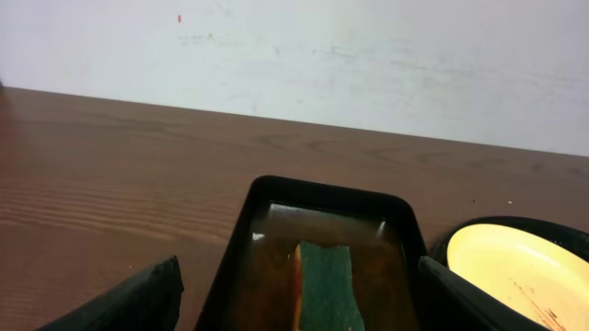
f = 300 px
Please tell me the depth of the yellow plate located at 530,274 as seen from the camera. Measure in centimeters.
Answer: About 32.2 centimetres.
You're looking through the wrist camera. How would you move to aim straight at the yellow plate located at 530,274 in centimeters?
Answer: 25.4 centimetres to the right / 17.5 centimetres down.
